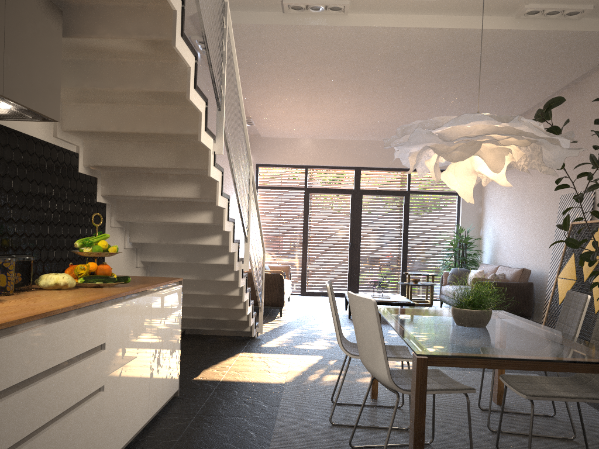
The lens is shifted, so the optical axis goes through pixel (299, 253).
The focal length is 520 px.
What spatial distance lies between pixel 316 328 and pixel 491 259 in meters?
5.11

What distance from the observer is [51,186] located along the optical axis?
308 centimetres

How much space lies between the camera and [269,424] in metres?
3.34

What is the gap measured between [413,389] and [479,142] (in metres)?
1.33

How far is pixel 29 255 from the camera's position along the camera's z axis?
2.58 meters

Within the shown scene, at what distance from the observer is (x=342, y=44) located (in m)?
5.81

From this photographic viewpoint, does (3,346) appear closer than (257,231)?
Yes

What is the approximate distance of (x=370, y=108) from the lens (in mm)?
8474

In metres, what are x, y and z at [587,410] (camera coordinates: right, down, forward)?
(2.14, 1.18, 3.86)

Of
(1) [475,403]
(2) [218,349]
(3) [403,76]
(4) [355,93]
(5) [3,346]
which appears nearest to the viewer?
(5) [3,346]

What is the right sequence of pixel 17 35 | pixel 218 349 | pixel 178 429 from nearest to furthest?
1. pixel 17 35
2. pixel 178 429
3. pixel 218 349

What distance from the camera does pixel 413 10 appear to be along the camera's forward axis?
5191mm

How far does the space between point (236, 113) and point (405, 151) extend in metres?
1.40

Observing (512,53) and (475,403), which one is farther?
(512,53)

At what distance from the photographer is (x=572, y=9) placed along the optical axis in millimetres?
4955

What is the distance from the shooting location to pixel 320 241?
11635 millimetres

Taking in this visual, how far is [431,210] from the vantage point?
11.5 metres

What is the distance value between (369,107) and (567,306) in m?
5.64

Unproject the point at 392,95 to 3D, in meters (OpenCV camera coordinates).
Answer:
(1.39, -2.34, 7.70)

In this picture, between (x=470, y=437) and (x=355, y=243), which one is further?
(x=355, y=243)

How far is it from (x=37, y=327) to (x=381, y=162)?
33.3 ft

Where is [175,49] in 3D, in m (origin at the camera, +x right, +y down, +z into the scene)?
(-0.61, -0.99, 2.53)

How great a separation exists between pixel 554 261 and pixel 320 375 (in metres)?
4.63
